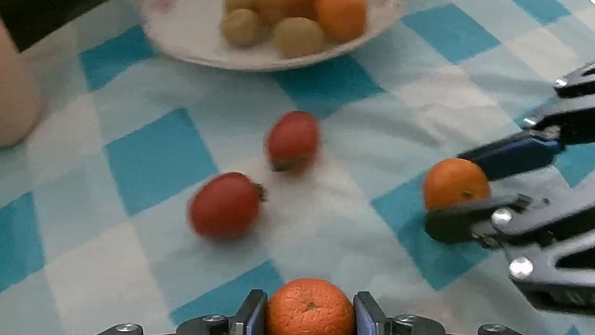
**Which is safer from a crop that removes the bottom part of the photo, the orange located at (309,314) or the small red tomato located at (291,143)?**
The small red tomato

**Would the orange located at (309,314) have a smaller row number than the small red tomato located at (291,143) in an image array where row 0 is the top?**
No

